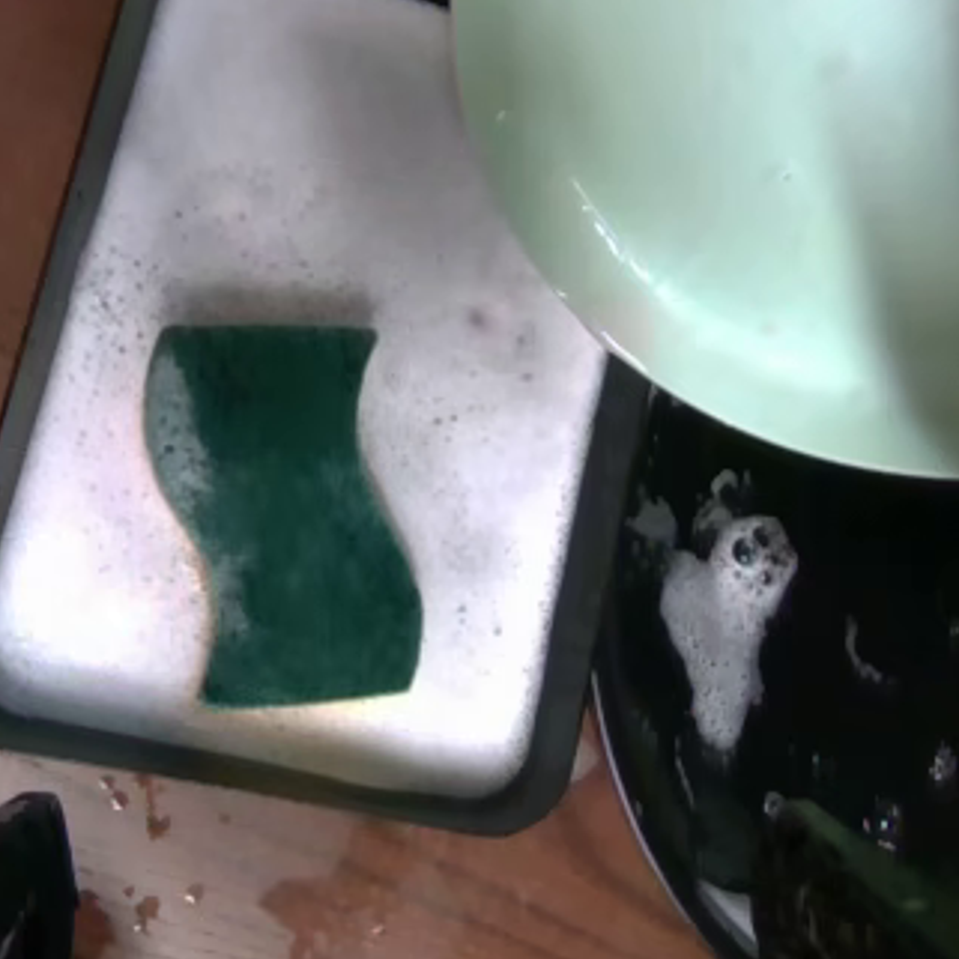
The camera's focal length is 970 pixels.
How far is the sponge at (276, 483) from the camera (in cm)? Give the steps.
Real size ≈ 11.3 cm
Edges: (249, 326), (314, 703)
Size in pixels = sqrt((314 - 249)^2 + (703 - 326)^2) = 383 px
Distance = focal length * real size / size in pixels = 970 * 11.3 / 383 = 28.6 cm
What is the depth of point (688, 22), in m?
0.203
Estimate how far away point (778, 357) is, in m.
0.229
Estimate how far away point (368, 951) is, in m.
0.322
